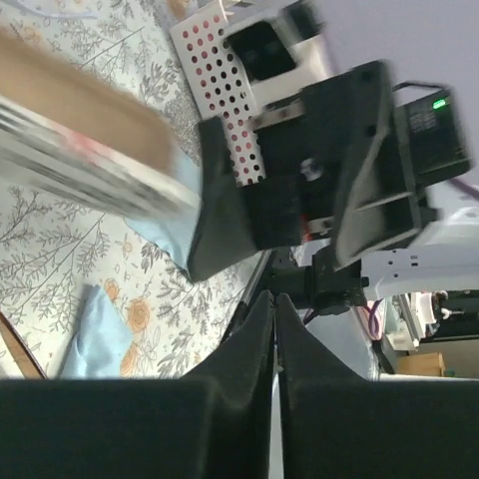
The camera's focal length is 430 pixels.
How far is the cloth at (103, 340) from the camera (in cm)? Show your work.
Real size: about 4.6 cm
Opposite edges: (77, 331), (128, 349)
Apparent size = sqrt((128 - 77)^2 + (349 - 331)^2) = 54 px
Depth = focal length * real size / apparent size = 430 * 4.6 / 54 = 36.6 cm
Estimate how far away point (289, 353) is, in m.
0.09
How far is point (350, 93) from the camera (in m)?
0.25
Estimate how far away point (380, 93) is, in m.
0.24
